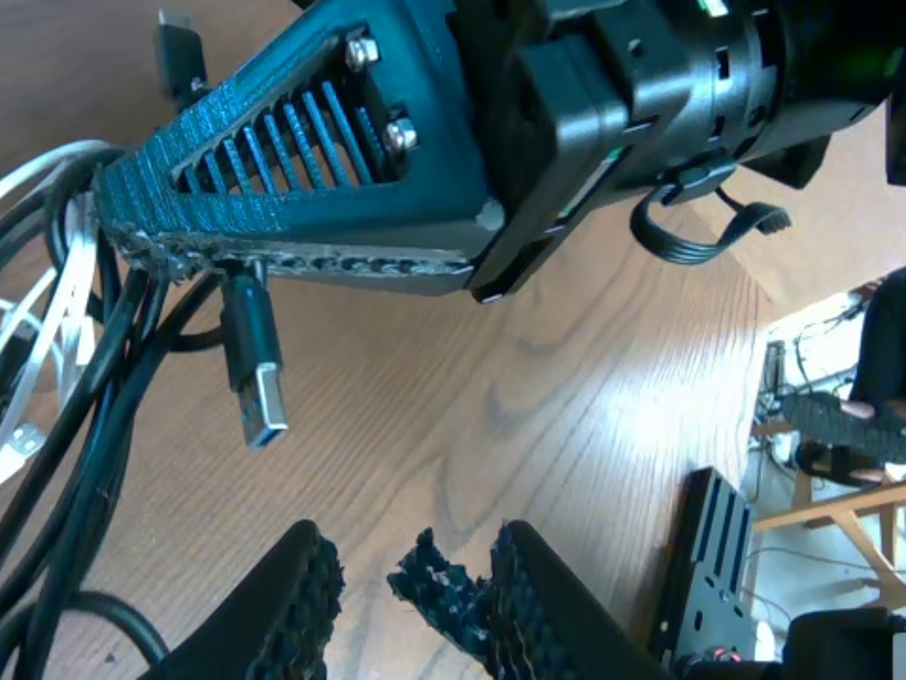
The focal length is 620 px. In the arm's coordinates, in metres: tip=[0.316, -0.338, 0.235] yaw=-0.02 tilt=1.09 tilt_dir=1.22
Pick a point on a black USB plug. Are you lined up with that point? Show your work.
Black USB plug: at (257, 378)
Spot straight below the gripper: (126, 649)
Error right in the image: about -0.023 m, after correcting for the viewing angle (in raw pixels, the point is right of the landing spot)
Error up in the image: about 0.035 m
Image right, in the arm's axes = (cos(yaw), sin(yaw)) = (cos(-0.02), sin(-0.02)) = (1.000, -0.020)
Image up, in the arm's axes = (-sin(yaw), cos(yaw)) = (0.020, 1.000)
Move = error right * image right + error up * image up = -0.023 * (1.000, -0.020) + 0.035 * (0.020, 1.000) = (-0.022, 0.035) m
Target = tip + move = (0.316, -0.338) + (-0.022, 0.035) = (0.294, -0.303) m
Length of the move = sqrt((-0.022)^2 + 0.035^2) = 0.041 m
Lined up (within 0.02 m)? 0.041 >= 0.02, so no
